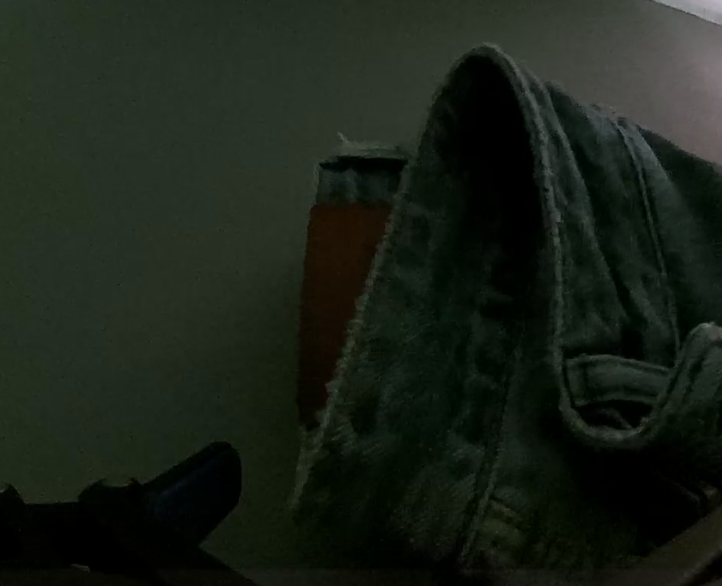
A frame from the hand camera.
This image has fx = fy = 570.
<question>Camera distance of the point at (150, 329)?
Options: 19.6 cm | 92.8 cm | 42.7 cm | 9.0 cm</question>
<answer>19.6 cm</answer>
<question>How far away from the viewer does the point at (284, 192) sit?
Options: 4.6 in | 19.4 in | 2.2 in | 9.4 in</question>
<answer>9.4 in</answer>
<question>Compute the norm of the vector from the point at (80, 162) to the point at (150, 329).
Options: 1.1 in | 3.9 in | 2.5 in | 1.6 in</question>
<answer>3.9 in</answer>
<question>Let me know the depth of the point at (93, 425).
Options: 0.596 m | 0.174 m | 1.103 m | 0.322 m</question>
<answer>0.174 m</answer>
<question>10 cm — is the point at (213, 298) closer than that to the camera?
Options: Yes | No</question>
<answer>No</answer>
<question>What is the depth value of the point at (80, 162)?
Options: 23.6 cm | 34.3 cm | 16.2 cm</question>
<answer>23.6 cm</answer>
